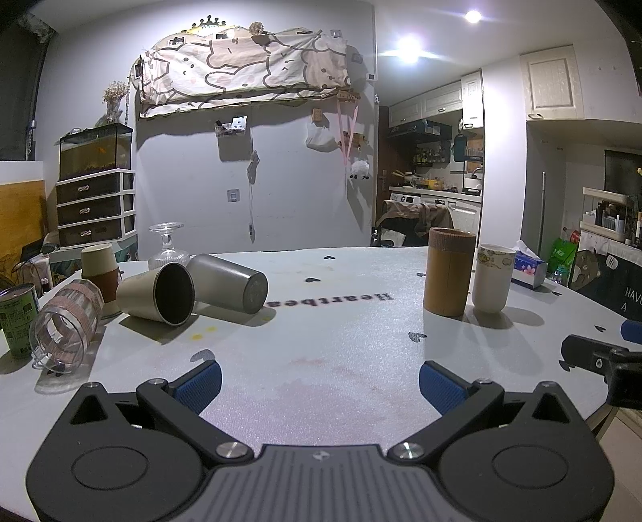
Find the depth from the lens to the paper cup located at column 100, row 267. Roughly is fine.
Approximately 14in.
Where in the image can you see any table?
column 341, row 341
